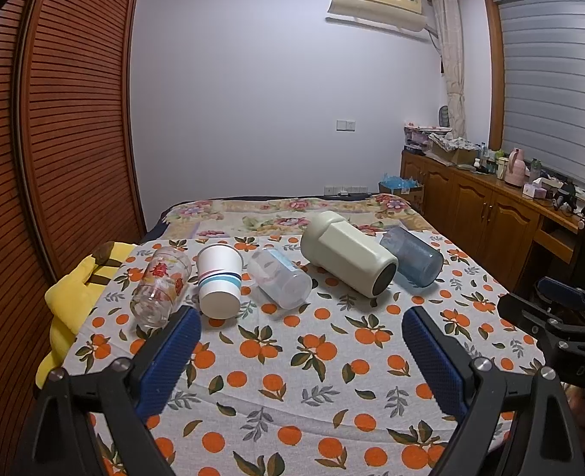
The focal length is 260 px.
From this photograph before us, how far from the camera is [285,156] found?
2.229 meters

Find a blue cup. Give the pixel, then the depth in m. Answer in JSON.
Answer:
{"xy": [412, 261], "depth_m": 0.374}

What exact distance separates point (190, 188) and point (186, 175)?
127 mm

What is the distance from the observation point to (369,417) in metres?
0.199

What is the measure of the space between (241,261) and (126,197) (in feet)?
3.478

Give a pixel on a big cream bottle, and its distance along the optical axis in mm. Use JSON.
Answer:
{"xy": [348, 258], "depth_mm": 354}

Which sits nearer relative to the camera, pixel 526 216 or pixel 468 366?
pixel 468 366

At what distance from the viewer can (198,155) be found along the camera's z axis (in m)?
2.106

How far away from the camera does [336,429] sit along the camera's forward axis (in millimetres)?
190

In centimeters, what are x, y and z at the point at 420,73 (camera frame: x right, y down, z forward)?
(123.1, -160.9, 197.5)

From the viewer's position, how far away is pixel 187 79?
5.873 ft

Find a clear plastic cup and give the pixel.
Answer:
[278,277]

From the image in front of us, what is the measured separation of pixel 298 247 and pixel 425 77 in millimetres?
2534

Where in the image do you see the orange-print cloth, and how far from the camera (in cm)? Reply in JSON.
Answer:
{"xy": [305, 380], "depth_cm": 24.4}

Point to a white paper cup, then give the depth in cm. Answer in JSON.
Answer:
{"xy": [219, 280], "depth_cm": 30.8}

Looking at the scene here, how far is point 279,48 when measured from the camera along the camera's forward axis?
1.787m

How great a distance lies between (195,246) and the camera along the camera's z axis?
19.52 inches

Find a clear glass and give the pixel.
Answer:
(160,286)

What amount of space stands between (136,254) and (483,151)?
2254 millimetres

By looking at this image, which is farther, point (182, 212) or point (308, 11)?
point (308, 11)

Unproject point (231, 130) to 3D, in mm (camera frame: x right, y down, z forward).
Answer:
(-523, -903, 2060)

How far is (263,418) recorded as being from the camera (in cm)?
20.1

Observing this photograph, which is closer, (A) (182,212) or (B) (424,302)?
(B) (424,302)
